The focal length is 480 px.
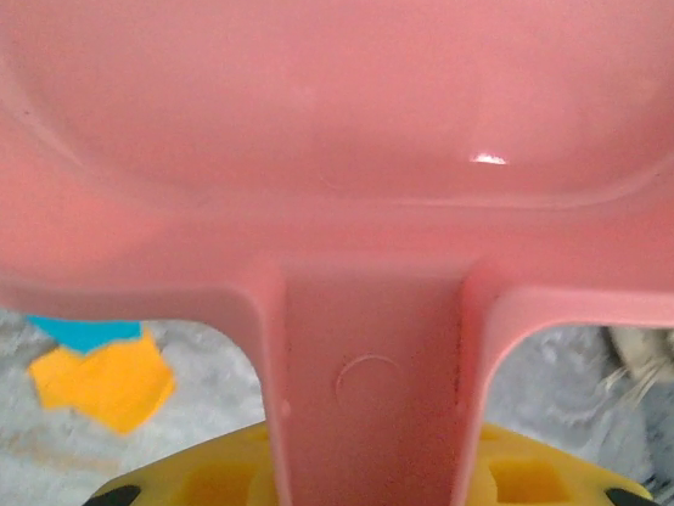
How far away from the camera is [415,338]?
5.4 cm

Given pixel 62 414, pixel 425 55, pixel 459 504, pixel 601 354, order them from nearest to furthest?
pixel 459 504, pixel 425 55, pixel 62 414, pixel 601 354

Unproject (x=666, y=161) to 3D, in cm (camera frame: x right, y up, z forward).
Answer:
(5.2, 1.4, 7.2)

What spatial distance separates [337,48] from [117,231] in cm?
4.5

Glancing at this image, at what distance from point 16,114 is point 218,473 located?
63 millimetres

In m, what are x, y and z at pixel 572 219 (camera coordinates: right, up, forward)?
(0.035, 0.005, 0.069)

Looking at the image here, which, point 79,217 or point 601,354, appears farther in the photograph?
point 601,354

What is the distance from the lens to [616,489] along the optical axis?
0.060m

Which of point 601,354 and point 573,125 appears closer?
point 573,125

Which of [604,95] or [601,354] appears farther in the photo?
[601,354]

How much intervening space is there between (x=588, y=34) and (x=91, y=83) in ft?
0.267

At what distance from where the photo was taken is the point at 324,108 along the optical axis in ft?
0.265

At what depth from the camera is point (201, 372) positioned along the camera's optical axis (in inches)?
13.87

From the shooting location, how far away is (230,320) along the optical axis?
0.051 metres

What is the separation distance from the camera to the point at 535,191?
0.078 meters

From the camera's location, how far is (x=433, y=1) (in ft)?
0.250

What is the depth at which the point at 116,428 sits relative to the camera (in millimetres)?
314

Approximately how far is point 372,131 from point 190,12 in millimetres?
35

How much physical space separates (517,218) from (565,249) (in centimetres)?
1.1

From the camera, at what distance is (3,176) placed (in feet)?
0.225

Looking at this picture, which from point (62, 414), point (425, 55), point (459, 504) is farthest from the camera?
point (62, 414)

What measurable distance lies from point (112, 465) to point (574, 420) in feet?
1.809

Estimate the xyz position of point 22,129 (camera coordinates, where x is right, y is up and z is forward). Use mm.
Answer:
(-49, 19, 76)
